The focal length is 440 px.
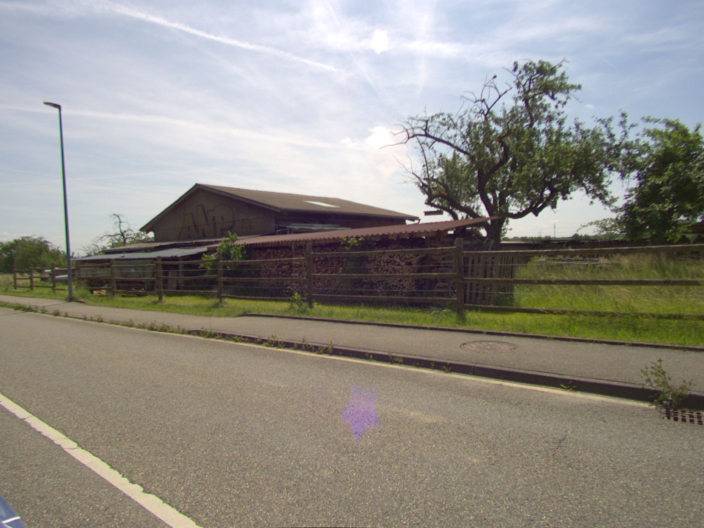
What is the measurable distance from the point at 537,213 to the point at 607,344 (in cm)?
1170

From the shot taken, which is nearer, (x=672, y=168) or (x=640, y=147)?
(x=672, y=168)

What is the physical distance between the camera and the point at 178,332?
956 cm

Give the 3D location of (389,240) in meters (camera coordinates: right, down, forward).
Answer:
(1.23, -0.75, 14.67)

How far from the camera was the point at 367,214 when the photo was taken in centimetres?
3004

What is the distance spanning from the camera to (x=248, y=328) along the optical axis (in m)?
8.95

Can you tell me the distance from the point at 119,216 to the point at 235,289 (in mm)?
35183

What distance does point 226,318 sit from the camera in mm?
11126

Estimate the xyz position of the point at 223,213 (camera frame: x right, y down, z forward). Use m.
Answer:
(-8.48, -3.26, 28.31)

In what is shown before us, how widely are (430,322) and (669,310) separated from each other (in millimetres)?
3545

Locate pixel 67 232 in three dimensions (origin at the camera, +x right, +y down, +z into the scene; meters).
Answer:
(-12.07, -1.31, 17.86)

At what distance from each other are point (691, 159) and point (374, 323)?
12.0 meters

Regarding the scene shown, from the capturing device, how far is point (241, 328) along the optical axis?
354 inches

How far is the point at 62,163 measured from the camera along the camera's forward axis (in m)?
17.9

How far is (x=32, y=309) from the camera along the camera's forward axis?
16114mm

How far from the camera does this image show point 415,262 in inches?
515

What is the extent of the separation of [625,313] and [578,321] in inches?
26.2

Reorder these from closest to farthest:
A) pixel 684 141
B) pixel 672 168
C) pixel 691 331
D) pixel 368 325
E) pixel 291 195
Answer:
pixel 691 331 → pixel 368 325 → pixel 672 168 → pixel 684 141 → pixel 291 195

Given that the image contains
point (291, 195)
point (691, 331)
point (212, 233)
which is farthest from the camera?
point (291, 195)

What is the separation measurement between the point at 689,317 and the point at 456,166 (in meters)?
12.2

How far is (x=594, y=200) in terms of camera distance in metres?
21.5

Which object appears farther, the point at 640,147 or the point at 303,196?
the point at 303,196

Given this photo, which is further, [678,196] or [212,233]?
[212,233]
